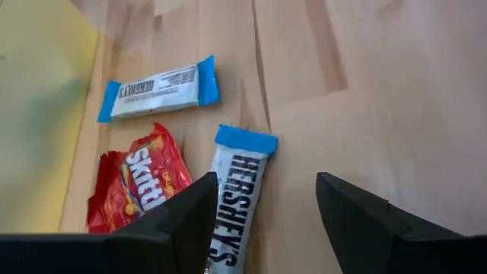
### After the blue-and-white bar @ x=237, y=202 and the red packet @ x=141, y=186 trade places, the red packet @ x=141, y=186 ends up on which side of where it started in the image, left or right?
Right.

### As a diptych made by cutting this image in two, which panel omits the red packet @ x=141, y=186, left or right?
Right.

